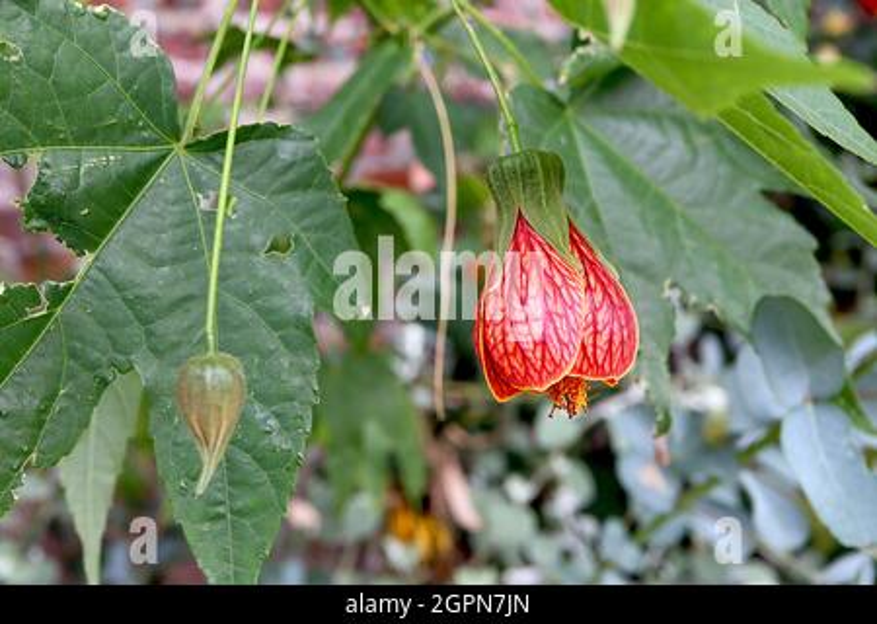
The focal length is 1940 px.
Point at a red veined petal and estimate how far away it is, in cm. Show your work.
Position in the image: (531, 314)
Endpoints: (525, 389), (536, 233)
Span in the image = sqrt((536 - 525)**2 + (389 - 233)**2) = 156 px
Real span ~ 2.4 cm
Distance from the camera = focal length * real span / span in the image = 1940 * 2.4 / 156 = 29.8 cm
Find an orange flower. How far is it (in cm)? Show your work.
Position in the image: (548, 295)
Endpoints: (523, 153), (571, 414)
Span in the image = sqrt((571 - 523)**2 + (414 - 153)**2) = 265 px
Real span ~ 4.1 cm
Distance from the camera = focal length * real span / span in the image = 1940 * 4.1 / 265 = 30.0 cm
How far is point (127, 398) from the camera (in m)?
0.356
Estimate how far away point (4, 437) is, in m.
0.298
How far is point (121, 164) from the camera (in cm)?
31.1
